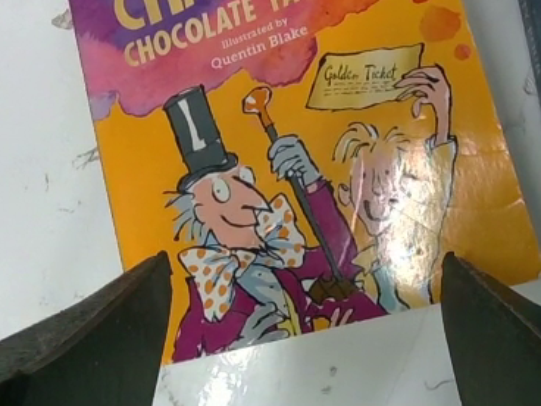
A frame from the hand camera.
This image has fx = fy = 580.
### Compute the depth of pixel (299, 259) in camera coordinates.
Its depth is about 17.6 cm.

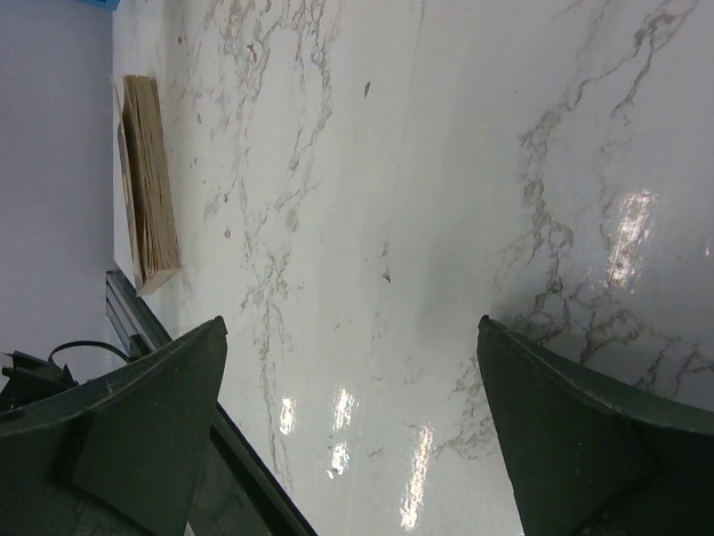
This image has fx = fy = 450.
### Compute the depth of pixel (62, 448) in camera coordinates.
Its depth is about 6.6 cm.

